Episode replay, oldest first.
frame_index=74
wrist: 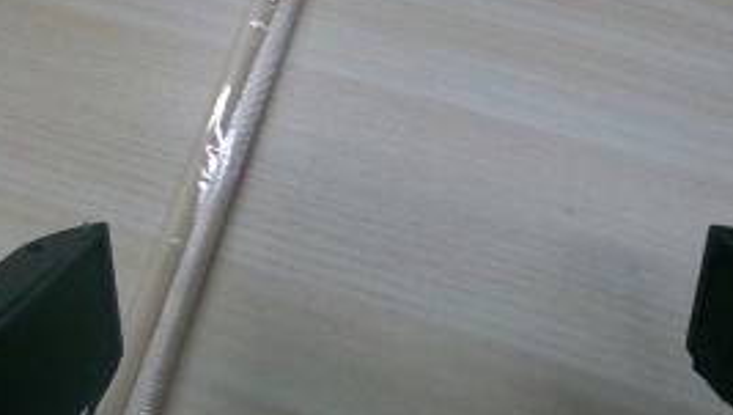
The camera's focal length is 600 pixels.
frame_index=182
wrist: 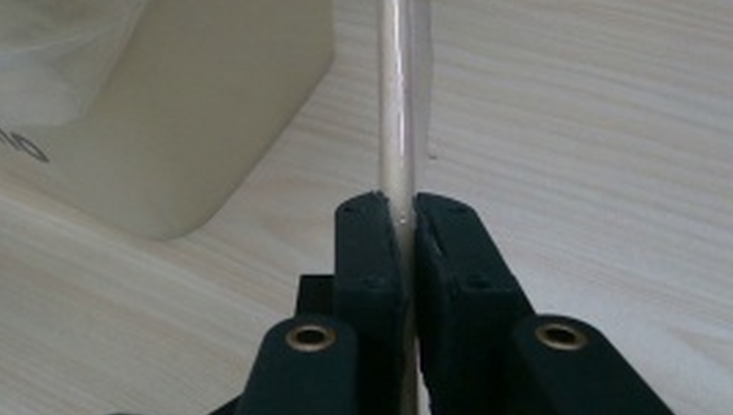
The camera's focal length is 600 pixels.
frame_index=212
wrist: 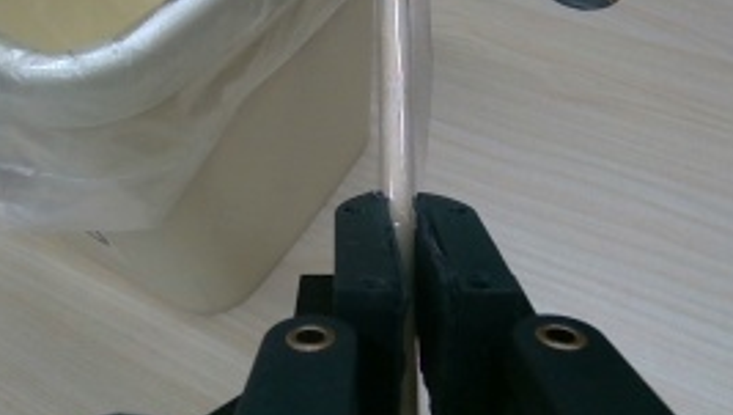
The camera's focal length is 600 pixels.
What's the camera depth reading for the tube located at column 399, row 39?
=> ~118 mm
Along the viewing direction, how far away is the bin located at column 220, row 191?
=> ~204 mm
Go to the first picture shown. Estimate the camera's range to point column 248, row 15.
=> ~155 mm
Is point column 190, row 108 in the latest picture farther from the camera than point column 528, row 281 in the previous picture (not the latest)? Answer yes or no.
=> no
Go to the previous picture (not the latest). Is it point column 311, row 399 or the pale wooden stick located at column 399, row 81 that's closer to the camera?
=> point column 311, row 399
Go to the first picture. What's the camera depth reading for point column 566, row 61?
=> ~148 mm
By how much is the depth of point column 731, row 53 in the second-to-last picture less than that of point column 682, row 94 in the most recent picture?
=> 44 mm
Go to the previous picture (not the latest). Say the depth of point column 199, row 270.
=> ~231 mm
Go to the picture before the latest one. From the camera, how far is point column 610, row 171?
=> ~249 mm
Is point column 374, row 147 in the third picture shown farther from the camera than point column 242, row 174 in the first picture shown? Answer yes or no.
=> yes
